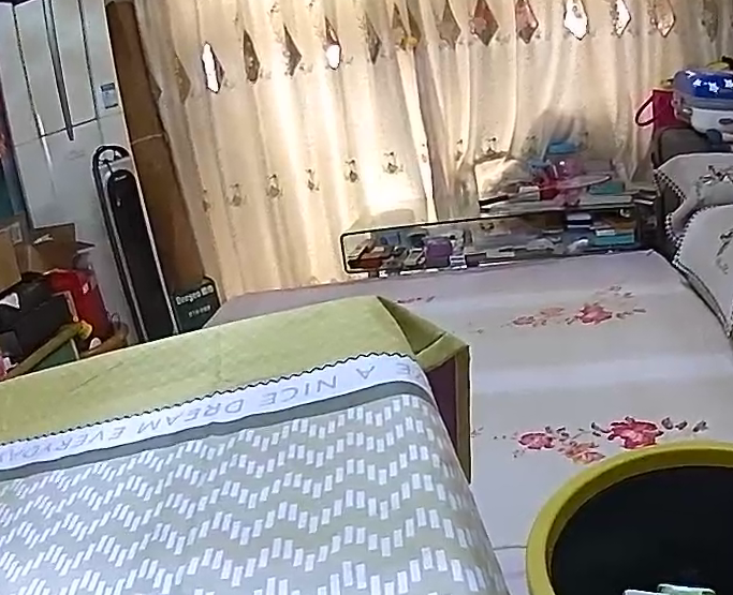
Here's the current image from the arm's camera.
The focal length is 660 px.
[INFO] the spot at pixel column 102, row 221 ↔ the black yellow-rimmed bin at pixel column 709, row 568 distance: 2.69m
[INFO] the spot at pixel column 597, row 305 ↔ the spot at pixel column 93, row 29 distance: 2.35m
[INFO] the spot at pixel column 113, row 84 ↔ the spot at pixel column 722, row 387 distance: 2.60m
